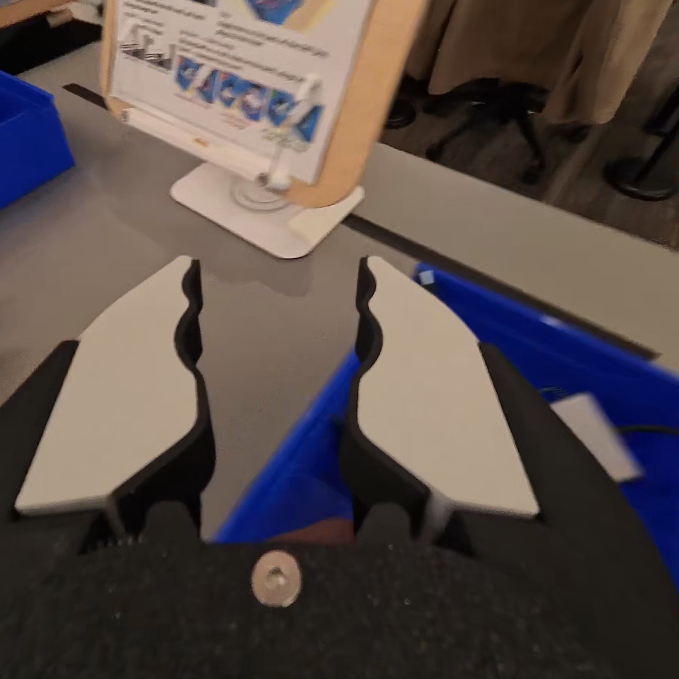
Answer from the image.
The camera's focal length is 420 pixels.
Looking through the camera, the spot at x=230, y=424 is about 36.9 cm away.
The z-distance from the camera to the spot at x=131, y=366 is 8.0 cm.
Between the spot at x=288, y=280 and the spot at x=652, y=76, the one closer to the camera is the spot at x=288, y=280.
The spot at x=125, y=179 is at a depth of 53.1 cm.
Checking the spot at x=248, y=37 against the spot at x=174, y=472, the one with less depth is the spot at x=174, y=472.
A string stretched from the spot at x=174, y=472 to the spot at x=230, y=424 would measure 31.4 cm.
